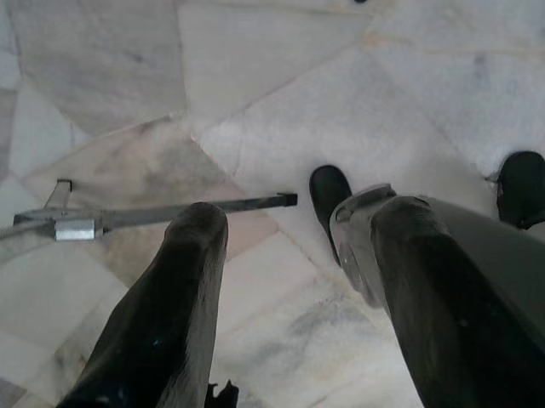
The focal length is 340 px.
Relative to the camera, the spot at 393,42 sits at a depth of 56.3 cm.
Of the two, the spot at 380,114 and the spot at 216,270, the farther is the spot at 380,114.
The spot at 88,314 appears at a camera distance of 69.2 cm.
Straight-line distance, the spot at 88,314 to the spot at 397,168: 66.8 cm.
